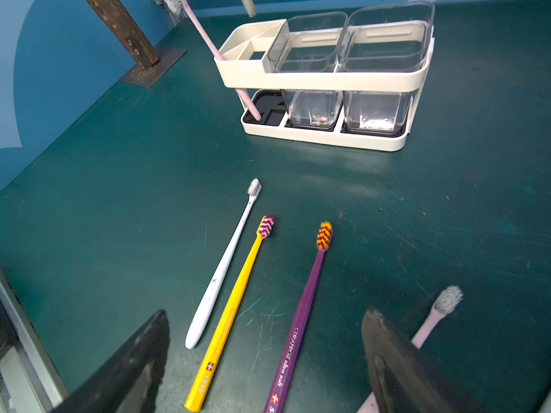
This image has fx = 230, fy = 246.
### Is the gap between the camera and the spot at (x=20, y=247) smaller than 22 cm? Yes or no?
no

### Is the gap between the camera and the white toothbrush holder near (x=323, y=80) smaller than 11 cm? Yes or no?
no

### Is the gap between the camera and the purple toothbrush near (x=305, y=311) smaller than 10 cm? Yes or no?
no

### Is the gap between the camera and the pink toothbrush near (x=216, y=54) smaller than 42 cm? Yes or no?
yes

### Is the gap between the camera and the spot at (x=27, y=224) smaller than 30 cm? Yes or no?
no

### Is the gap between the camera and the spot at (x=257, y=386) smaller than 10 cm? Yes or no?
no

